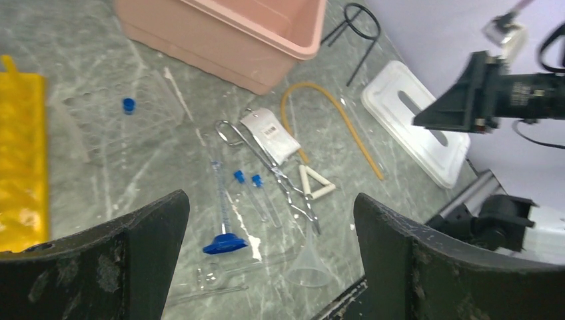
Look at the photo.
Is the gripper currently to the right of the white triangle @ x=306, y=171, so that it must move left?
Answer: Nope
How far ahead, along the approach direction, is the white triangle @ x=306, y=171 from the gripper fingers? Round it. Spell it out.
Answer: Twenty-one centimetres
